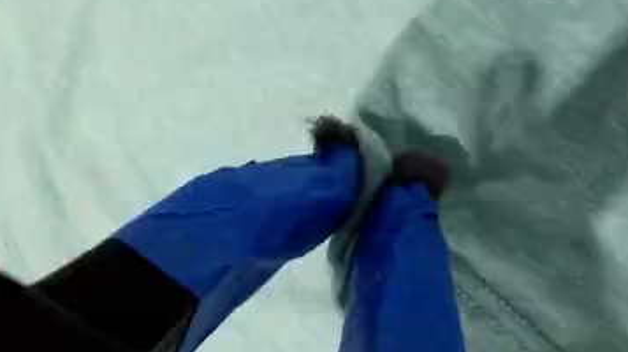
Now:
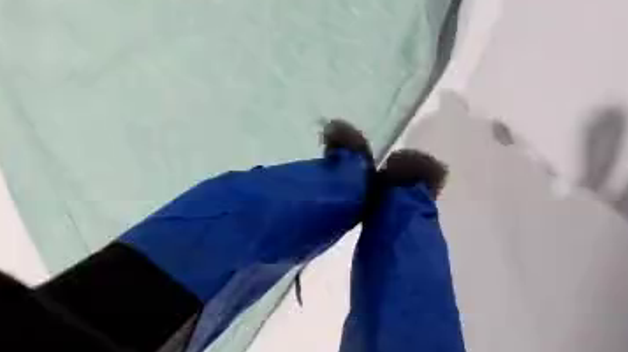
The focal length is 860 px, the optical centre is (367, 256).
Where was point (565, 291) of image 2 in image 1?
out of view
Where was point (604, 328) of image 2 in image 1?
out of view
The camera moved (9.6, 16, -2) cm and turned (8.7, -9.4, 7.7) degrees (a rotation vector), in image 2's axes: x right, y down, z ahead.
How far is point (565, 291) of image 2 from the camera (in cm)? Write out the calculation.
Match in image 1: out of view, so can't triangulate
Depth by eye: about 19.0 cm
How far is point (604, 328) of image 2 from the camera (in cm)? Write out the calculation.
Match in image 1: out of view, so can't triangulate
Depth by eye: about 18.4 cm
